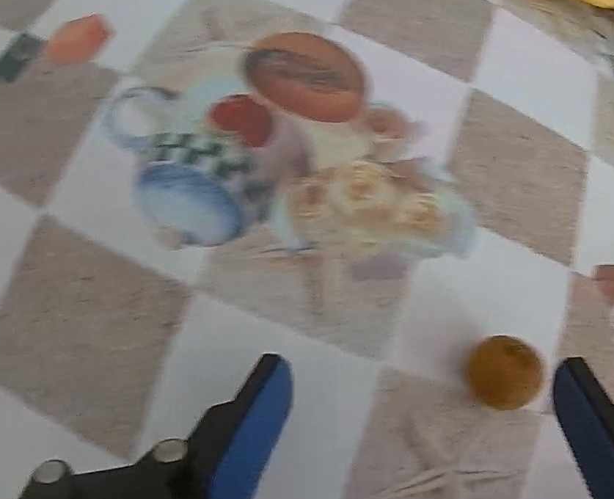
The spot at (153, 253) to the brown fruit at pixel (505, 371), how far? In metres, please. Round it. 0.12 m
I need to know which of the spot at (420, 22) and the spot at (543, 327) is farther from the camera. the spot at (420, 22)
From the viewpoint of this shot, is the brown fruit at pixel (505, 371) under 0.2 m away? yes
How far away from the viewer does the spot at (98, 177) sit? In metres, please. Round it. 0.15 m
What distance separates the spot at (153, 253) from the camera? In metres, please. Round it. 0.15 m
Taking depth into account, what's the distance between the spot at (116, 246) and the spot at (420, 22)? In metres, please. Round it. 0.16 m
